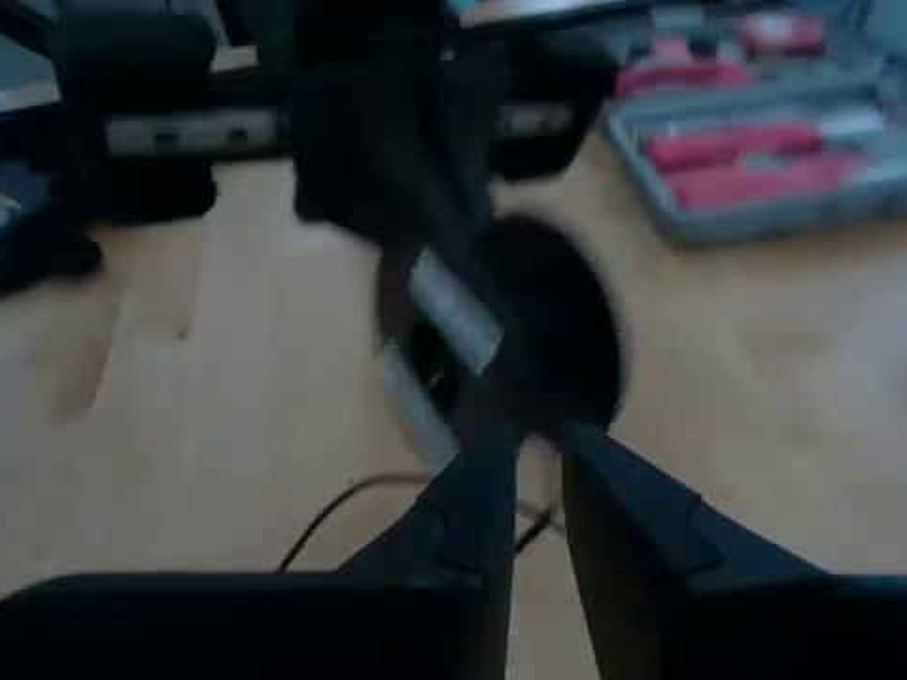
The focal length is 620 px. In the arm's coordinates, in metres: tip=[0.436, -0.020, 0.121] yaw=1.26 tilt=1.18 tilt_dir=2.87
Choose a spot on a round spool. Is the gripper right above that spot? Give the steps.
Round spool: pixel (501, 342)
Going straight down, the gripper lands: below the image
Error right in the image: about -0.006 m
Error up in the image: about 0.042 m
Image right, in the arm's axes = (cos(yaw), sin(yaw)) = (cos(1.26), sin(1.26)) = (0.306, 0.952)
Image up, in the arm's axes = (-sin(yaw), cos(yaw)) = (-0.952, 0.306)
Move = error right * image right + error up * image up = -0.006 * (0.306, 0.952) + 0.042 * (-0.952, 0.306) = (-0.042, 0.007) m
Target = tip + move = (0.436, -0.020) + (-0.042, 0.007) = (0.394, -0.013) m
Length of the move = sqrt((-0.042)^2 + 0.007^2) = 0.043 m
Lined up (within 0.02 m)? 0.043 >= 0.02, so no
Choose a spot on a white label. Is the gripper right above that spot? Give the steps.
White label: pixel (463, 322)
Going straight down, the gripper lands: below the image
Error right in the image: about -0.016 m
Error up in the image: about 0.050 m
Image right, in the arm's axes = (cos(yaw), sin(yaw)) = (cos(1.26), sin(1.26)) = (0.306, 0.952)
Image up, in the arm's axes = (-sin(yaw), cos(yaw)) = (-0.952, 0.306)
Move = error right * image right + error up * image up = -0.016 * (0.306, 0.952) + 0.050 * (-0.952, 0.306) = (-0.052, 0.000) m
Target = tip + move = (0.436, -0.020) + (-0.052, 0.000) = (0.384, -0.020) m
Length of the move = sqrt((-0.052)^2 + 0.000^2) = 0.052 m
Lined up (within 0.02 m)? 0.052 >= 0.02, so no
